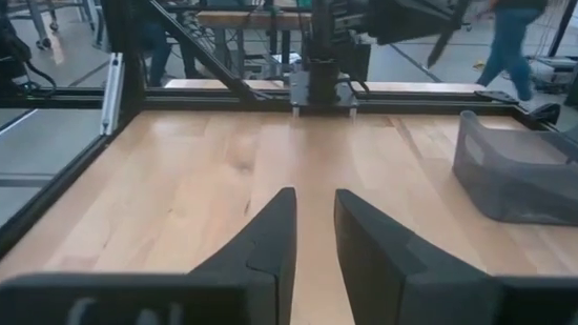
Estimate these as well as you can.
If you stretched a string from pixel (190,53) straight to pixel (241,259), how long would it be? Roughly is fine. 59 cm.
Is pixel (80,54) at less than 700 cm from the camera? Reply YES or NO. YES.
Could you tell me how far apart pixel (42,270) and pixel (80,54) really are? Roughly is fine. 419 cm.
